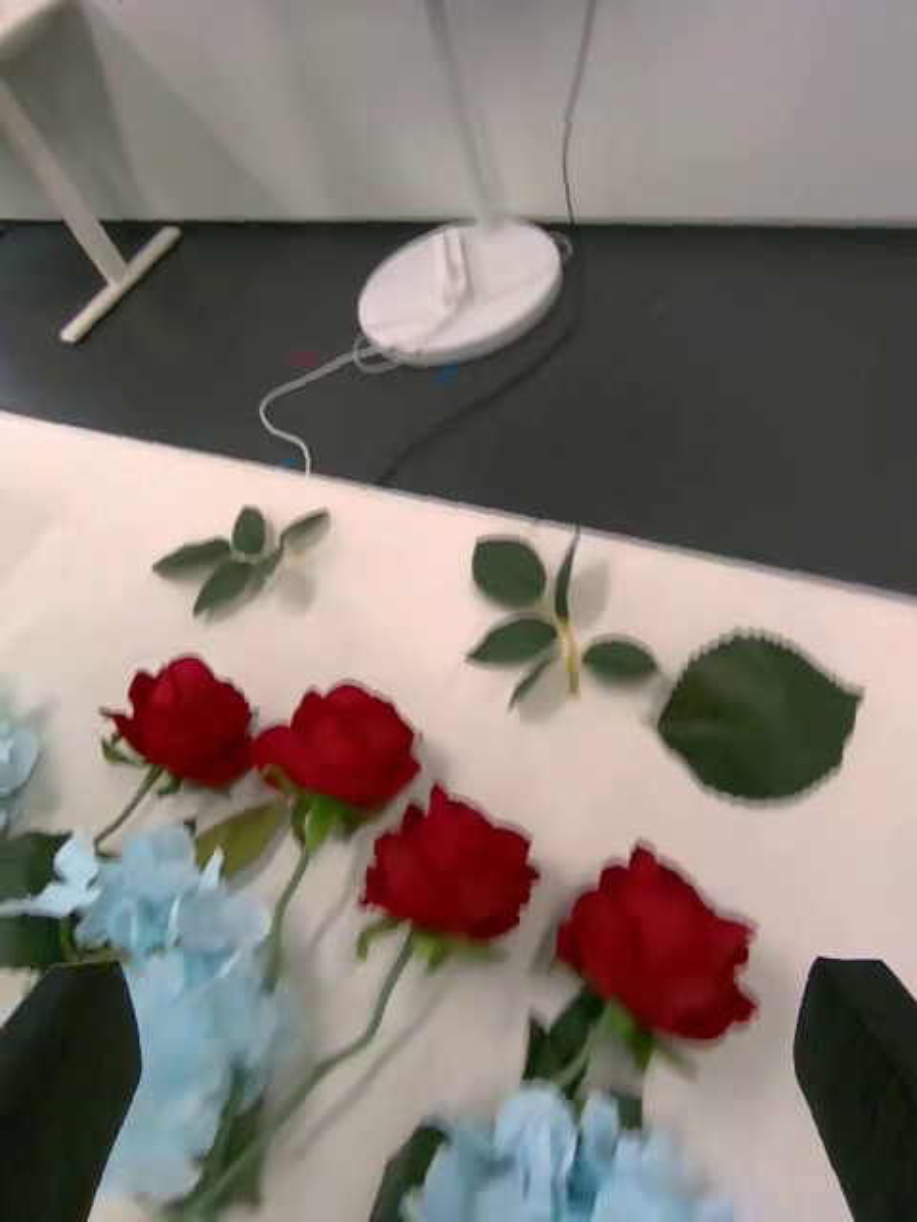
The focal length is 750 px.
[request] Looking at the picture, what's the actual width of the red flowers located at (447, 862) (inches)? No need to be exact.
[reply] ~3 inches.
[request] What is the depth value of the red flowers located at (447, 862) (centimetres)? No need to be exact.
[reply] ~34 centimetres.
